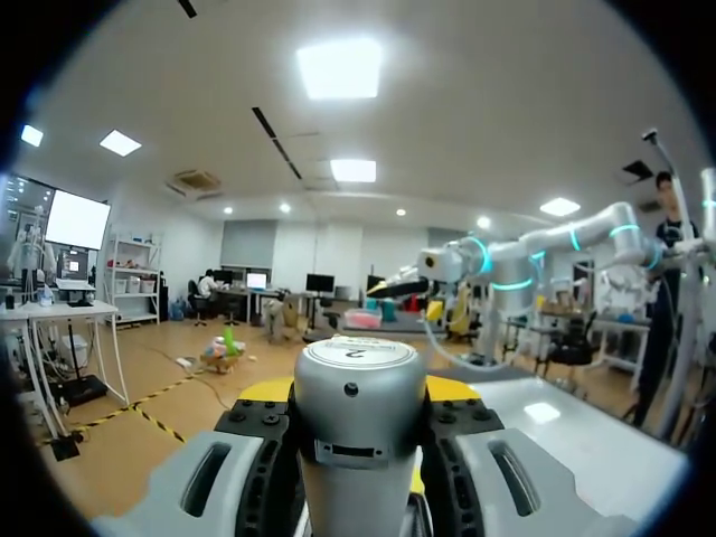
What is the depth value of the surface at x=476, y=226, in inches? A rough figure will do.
186 inches
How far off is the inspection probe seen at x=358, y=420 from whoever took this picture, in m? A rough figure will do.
0.07 metres
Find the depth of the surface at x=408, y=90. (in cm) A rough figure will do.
152 centimetres
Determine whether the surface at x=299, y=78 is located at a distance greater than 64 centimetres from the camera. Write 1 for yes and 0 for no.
1
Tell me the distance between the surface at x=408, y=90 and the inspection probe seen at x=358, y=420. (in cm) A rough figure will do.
221 centimetres
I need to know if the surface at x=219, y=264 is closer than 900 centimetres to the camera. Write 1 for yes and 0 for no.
1
